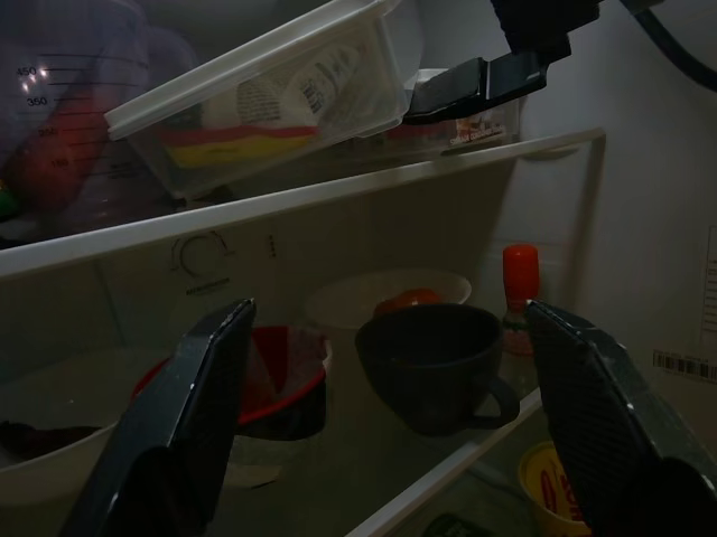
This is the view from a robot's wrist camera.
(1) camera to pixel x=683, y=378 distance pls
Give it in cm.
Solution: 34.6
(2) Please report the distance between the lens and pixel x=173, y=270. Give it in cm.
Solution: 42.7
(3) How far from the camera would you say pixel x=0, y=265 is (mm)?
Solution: 121
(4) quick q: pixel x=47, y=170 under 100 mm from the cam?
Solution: No.
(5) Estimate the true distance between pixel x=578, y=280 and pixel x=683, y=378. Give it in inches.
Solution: 4.2
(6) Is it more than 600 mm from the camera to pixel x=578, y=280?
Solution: No.
